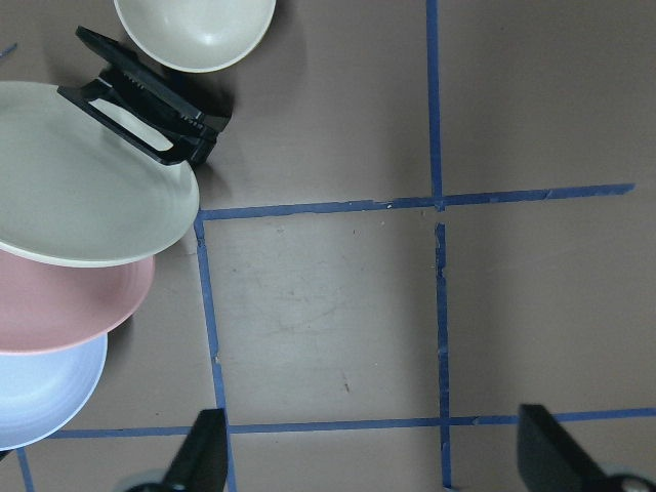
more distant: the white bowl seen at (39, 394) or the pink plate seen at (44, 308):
the white bowl
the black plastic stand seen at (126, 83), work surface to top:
7.1 centimeters
